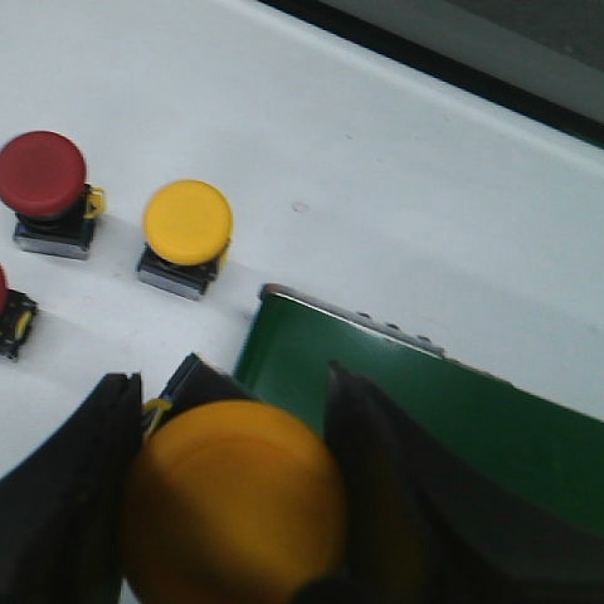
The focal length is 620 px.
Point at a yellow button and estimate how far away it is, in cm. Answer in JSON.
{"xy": [189, 214], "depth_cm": 25.8}
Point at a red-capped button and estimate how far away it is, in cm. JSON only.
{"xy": [38, 169], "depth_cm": 25.6}
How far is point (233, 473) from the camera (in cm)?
10.2
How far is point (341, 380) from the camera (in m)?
0.121
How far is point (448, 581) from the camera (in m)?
0.070
